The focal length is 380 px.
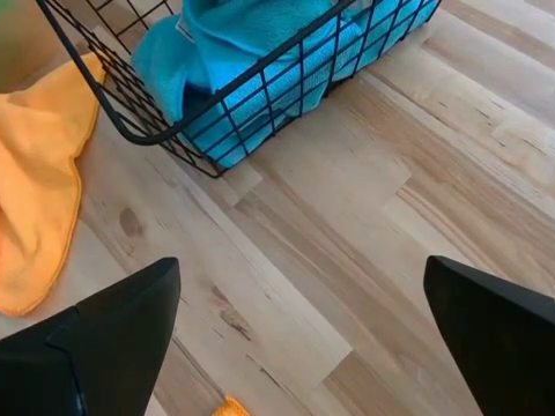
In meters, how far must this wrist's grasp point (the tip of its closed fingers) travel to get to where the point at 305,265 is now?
0.184

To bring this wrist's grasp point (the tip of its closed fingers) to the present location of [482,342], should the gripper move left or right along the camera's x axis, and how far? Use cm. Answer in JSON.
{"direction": "right", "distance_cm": 3.6}

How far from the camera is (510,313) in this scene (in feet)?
0.244

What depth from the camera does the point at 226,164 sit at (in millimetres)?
314

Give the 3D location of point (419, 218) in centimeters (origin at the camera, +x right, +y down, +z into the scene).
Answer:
(10.7, 0.8, 28.6)

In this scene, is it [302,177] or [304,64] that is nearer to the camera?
[304,64]

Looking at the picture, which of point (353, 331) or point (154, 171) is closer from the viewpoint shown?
point (353, 331)

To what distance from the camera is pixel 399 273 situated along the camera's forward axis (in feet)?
0.906

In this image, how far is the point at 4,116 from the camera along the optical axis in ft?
1.168

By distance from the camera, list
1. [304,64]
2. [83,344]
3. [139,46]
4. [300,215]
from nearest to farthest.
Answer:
[83,344] → [304,64] → [300,215] → [139,46]

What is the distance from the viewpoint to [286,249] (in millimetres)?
298

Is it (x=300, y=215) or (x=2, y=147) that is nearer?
(x=300, y=215)

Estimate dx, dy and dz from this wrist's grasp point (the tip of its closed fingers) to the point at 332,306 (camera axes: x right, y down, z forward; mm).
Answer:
(31, 54, 168)

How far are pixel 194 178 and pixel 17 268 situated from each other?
0.585 feet

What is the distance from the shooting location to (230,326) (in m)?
0.287

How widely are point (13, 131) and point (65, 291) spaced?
0.538 feet

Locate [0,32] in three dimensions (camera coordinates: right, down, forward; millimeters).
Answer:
(-288, -182, 382)

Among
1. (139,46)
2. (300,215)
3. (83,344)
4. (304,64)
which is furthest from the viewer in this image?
(139,46)

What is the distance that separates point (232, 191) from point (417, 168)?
152 mm

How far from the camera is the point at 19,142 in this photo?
349mm

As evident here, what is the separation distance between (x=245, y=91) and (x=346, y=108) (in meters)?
0.121

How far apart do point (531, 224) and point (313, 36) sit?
8.00 inches

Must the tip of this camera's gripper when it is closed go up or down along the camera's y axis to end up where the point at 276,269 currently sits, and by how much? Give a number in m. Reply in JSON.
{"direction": "down", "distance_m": 0.030}

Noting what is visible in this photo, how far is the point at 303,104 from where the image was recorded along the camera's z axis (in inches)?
12.18

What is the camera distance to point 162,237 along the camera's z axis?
1.052ft

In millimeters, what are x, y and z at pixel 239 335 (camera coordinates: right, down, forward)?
(-28, 97, 283)

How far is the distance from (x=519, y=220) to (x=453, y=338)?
0.223 metres
